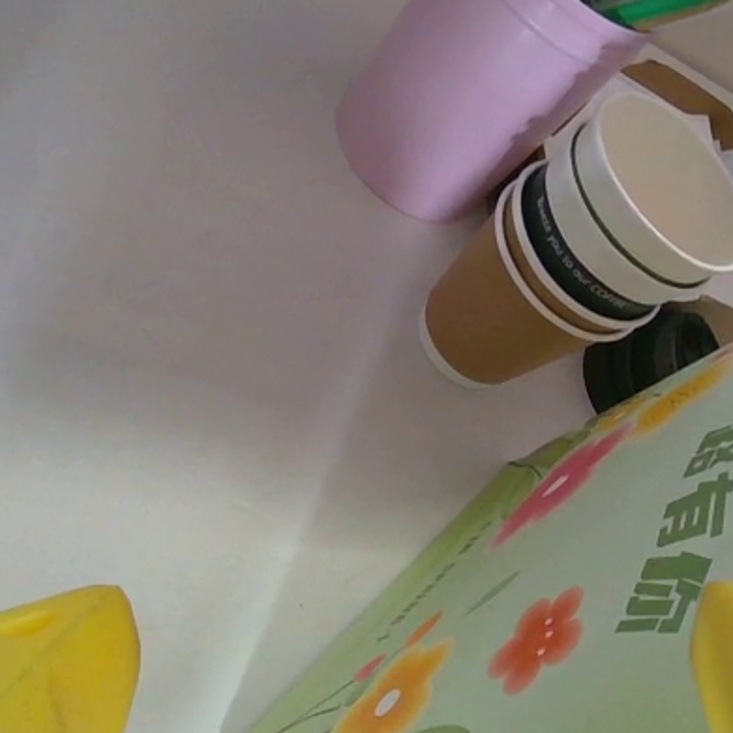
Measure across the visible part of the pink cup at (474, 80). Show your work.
Real size ~ 9.8 cm
Edges: (401, 13), (541, 143)
Size in the image = sqrt((541 - 401)**2 + (143 - 13)**2) = 191 px
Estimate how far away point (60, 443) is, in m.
0.281
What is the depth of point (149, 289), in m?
0.327
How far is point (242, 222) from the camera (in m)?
0.369
